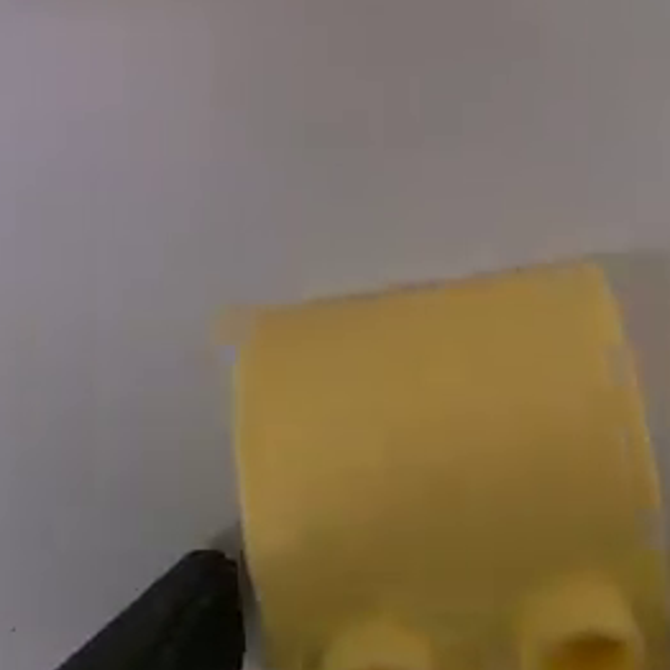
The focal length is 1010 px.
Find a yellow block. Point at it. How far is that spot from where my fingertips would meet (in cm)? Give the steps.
Where the fingertips would meet: pixel (475, 602), depth ≈ 9.5 cm
Yellow block: pixel (453, 438), depth ≈ 7.8 cm
Forward = object depth − fingertip depth = 7.8 − 9.5 = -1.7 cm
Right of the fingertips ≈ -0.2 cm
Down from the fingertips ≈ -1.9 cm
Total distance = √(forward² + right² + down²) = √((-1.7)² + (-0.2)² + (-1.9)²) = 2.6 cm
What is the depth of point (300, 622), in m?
0.078
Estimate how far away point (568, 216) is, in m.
0.085
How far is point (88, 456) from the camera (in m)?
0.088
